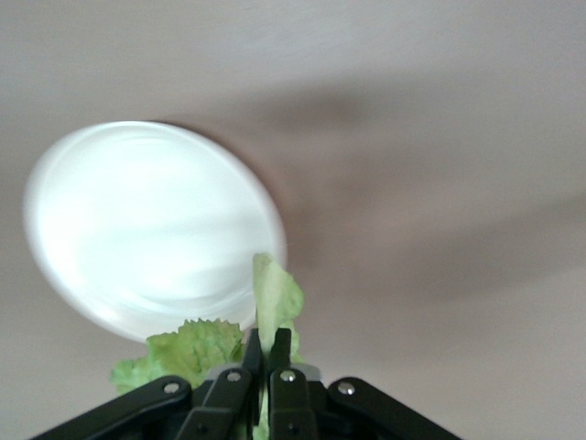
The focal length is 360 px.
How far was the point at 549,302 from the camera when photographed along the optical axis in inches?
12.02

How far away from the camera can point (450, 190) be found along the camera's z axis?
26.9 centimetres

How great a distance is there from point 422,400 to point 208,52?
0.375 m

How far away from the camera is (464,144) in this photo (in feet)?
0.835

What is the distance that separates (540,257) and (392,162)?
15.0 cm

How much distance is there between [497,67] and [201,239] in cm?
25.1

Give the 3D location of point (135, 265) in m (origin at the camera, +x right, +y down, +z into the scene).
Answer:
(-0.141, 0.039, 0.311)

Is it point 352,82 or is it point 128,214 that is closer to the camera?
point 352,82

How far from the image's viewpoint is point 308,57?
0.238 meters

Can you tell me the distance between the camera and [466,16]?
0.728 feet

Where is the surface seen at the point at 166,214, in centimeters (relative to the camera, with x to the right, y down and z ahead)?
(-10.5, -0.5, 28.9)

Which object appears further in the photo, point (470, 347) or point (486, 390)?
point (486, 390)

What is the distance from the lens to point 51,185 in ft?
0.898

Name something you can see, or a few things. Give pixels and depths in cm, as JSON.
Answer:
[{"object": "cream-white plate", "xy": [151, 228], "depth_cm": 29.5}, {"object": "lettuce leaf", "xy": [274, 293], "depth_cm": 15.6}]

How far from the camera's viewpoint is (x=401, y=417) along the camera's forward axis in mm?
96

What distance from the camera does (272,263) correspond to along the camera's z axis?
0.161 m

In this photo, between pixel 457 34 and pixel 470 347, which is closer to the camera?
pixel 457 34

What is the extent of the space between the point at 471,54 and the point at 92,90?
26.4 cm
